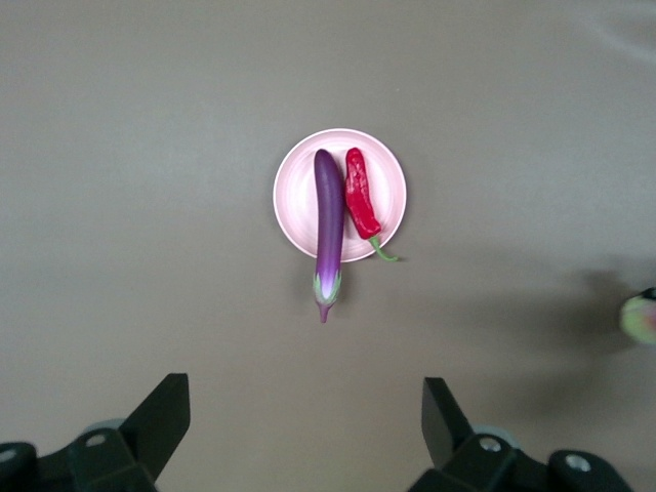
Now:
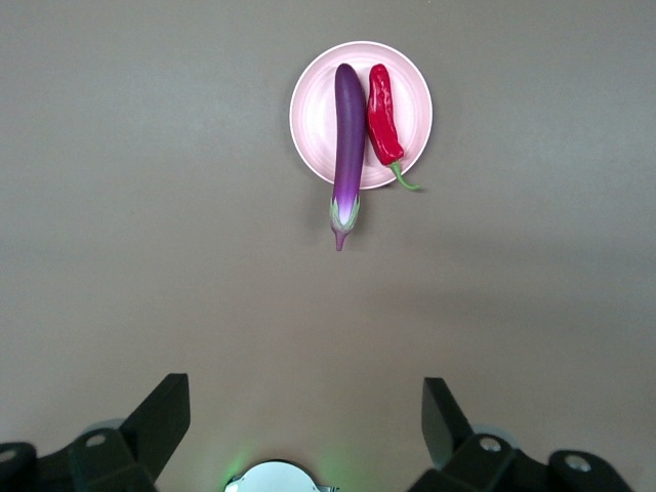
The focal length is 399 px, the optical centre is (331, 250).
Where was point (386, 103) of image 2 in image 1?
[362, 182]
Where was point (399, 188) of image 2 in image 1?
[379, 259]
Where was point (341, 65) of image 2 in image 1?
[319, 150]
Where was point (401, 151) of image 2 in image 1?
[378, 226]
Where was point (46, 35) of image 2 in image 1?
[55, 133]
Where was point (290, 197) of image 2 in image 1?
[277, 270]
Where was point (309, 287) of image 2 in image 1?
[298, 355]
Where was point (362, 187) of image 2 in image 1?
[344, 260]
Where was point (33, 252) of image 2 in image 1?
[36, 328]
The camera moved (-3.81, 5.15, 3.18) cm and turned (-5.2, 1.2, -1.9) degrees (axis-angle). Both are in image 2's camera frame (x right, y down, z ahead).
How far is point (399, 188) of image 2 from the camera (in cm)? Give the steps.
In image 1: (379, 259)
Lens distortion: small
Without the rotation = (379, 259) rotated by (5.2, -1.2, 1.9) degrees = (371, 224)
Disparity in y = 224 - 188 = 36 px
Pixels from centre = 224 - 250 = -26 px
Depth = (focal length * move down - pixels from centre * move ahead) / disparity = (399 * 5.15 - (-26) * 3.18) / 36 = (2054.85 - (-82.68)) / 36 = 2137.53 / 36 = 59.4 cm
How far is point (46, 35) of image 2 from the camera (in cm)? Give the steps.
In image 1: (55, 133)
Lens distortion: small
Without the rotation = (55, 133) rotated by (5.2, -1.2, 1.9) degrees = (38, 81)
Disparity in y = 81 - 35 = 46 px
Pixels from centre = 81 - 250 = -169 px
Depth = (focal length * move down - pixels from centre * move ahead) / disparity = (399 * 5.15 - (-169) * 3.18) / 46 = (2054.85 - (-537.42)) / 46 = 2592.27 / 46 = 56.4 cm
